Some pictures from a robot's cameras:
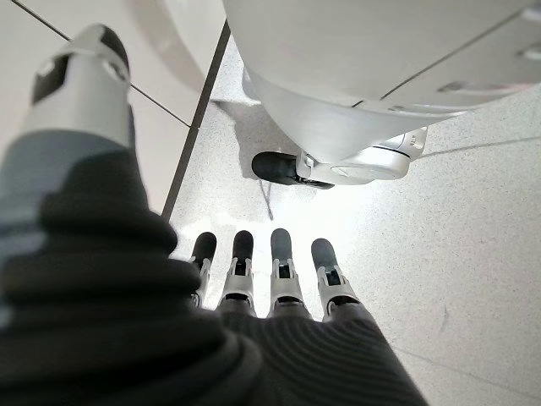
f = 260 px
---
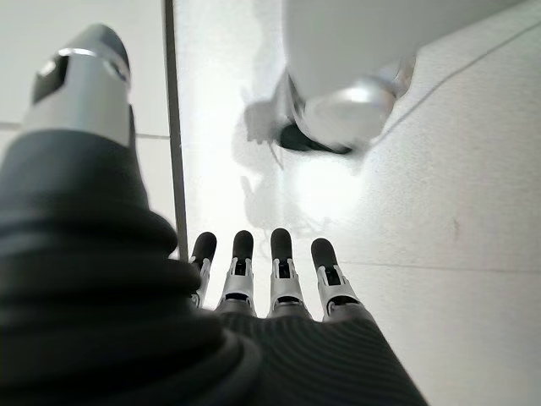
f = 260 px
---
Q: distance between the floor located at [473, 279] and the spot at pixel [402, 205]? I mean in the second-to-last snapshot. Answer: Roughly 19.6 cm in a straight line.
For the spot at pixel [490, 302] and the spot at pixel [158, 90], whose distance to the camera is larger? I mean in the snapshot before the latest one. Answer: The spot at pixel [490, 302], I'd say.
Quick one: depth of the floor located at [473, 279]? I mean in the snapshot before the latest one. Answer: Somewhere near 55.1 cm.
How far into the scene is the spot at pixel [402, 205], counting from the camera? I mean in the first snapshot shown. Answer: Approximately 57.1 cm.
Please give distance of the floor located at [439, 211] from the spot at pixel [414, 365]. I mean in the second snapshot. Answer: It comes to 35.7 cm.
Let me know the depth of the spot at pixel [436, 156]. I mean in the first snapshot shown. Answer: Maybe 57.0 cm.
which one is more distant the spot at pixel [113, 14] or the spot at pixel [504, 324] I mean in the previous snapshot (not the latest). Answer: My answer is the spot at pixel [504, 324].
